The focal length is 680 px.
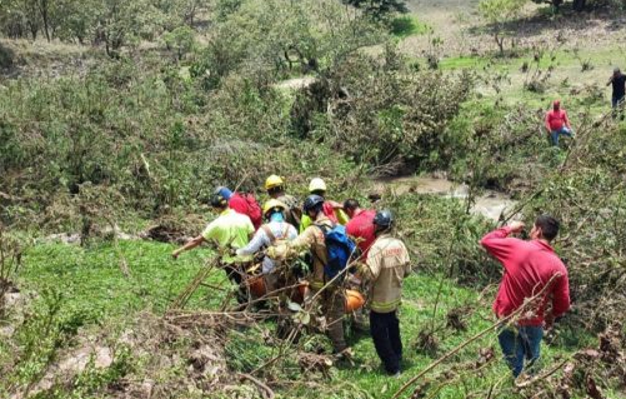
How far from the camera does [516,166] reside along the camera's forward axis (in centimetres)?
1401

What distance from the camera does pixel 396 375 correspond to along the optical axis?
6.35 m

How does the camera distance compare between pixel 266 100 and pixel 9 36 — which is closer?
pixel 266 100

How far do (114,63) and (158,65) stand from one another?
1.62m

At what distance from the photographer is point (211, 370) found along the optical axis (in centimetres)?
533

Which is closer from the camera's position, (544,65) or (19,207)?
(19,207)

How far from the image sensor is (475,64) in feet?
85.4

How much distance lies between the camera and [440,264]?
968 centimetres

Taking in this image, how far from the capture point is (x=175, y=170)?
12.7 metres

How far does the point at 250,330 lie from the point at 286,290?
56 centimetres

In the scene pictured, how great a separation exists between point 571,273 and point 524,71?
637 inches

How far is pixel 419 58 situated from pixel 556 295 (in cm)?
2482

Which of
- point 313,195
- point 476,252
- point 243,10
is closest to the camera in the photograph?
point 313,195

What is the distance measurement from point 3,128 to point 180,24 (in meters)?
30.0

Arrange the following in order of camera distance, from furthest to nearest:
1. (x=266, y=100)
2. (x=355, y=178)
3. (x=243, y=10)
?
(x=243, y=10) > (x=266, y=100) > (x=355, y=178)

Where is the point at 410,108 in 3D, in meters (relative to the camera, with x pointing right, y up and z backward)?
(2.20, 2.06, -15.29)

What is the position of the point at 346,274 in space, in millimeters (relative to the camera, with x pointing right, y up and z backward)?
(313, -694, -6269)

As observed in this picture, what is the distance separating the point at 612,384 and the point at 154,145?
1044 cm

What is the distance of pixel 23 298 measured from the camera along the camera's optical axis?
6.83 m

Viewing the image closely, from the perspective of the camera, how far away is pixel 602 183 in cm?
881

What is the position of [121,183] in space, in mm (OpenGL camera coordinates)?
(-3409, 289, -12130)

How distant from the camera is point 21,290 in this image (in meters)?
7.29

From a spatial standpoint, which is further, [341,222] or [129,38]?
[129,38]
